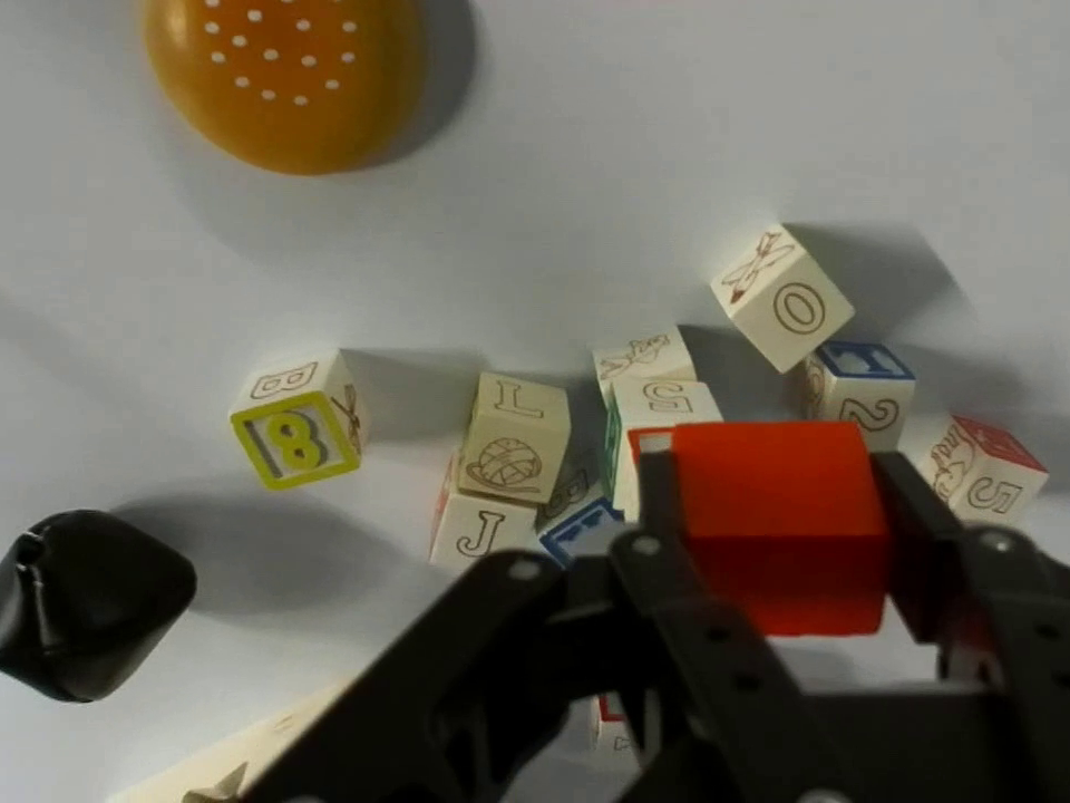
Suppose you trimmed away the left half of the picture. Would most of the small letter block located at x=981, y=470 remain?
yes
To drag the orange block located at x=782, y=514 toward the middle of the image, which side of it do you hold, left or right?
left
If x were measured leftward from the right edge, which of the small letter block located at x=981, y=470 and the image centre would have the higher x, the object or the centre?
the centre
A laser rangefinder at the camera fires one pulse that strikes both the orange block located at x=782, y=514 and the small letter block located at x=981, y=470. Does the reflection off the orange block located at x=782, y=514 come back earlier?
yes
